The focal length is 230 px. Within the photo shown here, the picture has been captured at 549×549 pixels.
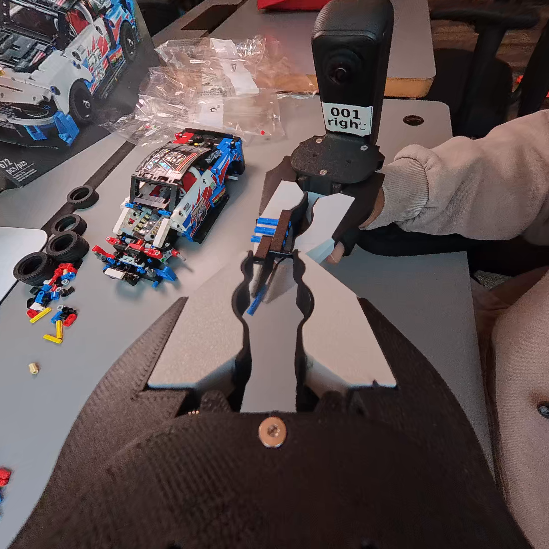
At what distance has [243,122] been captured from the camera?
0.44 m

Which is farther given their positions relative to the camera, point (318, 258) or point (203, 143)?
point (203, 143)

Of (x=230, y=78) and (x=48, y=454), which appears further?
(x=230, y=78)

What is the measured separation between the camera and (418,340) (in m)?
0.24

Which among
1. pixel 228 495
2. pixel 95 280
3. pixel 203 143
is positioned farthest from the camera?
pixel 203 143

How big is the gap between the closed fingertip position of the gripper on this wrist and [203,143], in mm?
302

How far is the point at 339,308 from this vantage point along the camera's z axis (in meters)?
0.09

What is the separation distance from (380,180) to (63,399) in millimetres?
366

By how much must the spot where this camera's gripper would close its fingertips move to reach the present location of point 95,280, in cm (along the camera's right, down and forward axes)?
(-23.9, 2.3, 15.6)

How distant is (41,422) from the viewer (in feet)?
0.75

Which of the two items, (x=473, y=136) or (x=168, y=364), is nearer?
(x=168, y=364)

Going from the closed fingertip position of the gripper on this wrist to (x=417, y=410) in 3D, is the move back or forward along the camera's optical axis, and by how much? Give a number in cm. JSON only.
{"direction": "back", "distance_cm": 9.5}

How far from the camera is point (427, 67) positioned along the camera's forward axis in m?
0.46

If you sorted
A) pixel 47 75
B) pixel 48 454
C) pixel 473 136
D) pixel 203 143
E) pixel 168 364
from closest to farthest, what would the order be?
pixel 168 364 → pixel 48 454 → pixel 203 143 → pixel 47 75 → pixel 473 136

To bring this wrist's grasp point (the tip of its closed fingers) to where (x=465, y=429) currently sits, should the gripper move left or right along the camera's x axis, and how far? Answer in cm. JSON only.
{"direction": "right", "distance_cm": 4.5}

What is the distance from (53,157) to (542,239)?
0.78 meters

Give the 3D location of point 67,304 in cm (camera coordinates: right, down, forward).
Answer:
(-26.3, 3.8, 29.3)

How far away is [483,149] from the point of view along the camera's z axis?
246 millimetres

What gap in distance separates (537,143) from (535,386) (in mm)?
240

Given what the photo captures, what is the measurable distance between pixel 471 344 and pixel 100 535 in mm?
303

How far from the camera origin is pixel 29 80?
14.57 inches

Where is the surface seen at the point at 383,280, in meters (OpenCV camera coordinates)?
(0.131, 0.007, 0.278)

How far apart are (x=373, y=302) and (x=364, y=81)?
0.20 meters

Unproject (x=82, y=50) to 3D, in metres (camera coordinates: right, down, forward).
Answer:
(-0.335, -0.390, 0.401)

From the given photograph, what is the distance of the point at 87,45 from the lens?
40.4cm

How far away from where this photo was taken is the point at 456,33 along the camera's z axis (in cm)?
218.4

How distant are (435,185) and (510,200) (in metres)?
0.09
